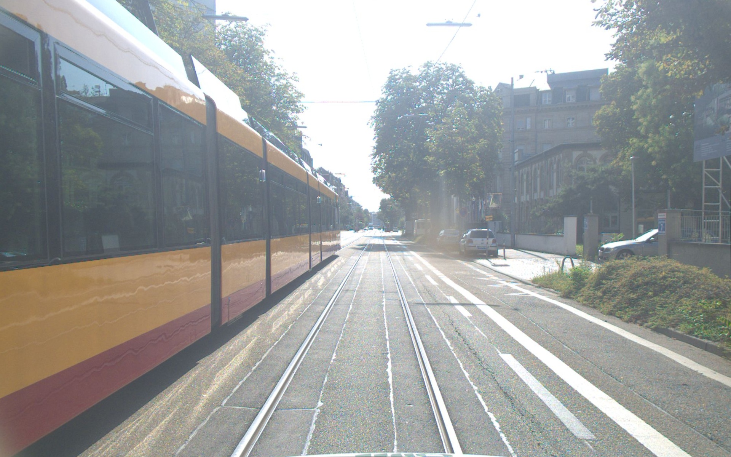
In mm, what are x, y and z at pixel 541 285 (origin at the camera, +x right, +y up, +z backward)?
(4807, -1622, -17419)

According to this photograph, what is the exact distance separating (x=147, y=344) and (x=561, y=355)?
4.89 m

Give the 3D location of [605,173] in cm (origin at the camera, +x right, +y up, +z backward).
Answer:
(1670, 352, -4382)

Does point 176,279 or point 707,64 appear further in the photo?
point 707,64

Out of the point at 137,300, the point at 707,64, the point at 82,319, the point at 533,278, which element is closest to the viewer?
the point at 82,319

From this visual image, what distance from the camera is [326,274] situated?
18.9m

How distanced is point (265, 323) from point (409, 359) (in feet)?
9.98

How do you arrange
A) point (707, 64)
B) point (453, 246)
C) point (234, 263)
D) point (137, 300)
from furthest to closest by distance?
1. point (453, 246)
2. point (707, 64)
3. point (234, 263)
4. point (137, 300)

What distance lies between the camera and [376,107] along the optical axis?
5692cm

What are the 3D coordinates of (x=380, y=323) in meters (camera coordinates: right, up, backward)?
(0.14, -1.46, -9.54)

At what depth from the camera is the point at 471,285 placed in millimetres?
16664

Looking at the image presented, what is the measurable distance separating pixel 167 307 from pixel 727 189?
36.8 meters

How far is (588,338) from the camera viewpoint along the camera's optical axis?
8.80m

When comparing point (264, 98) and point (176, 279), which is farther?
point (264, 98)

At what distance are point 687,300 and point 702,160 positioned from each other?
11379 millimetres

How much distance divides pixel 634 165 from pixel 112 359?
3104cm

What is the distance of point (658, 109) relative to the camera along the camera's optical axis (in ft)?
97.2

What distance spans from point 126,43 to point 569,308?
966 cm

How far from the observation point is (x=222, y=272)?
7.40 m

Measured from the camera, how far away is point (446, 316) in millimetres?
10460

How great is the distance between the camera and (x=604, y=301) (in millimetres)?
12552

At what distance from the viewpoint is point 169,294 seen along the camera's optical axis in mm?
5562

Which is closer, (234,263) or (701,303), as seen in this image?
(234,263)
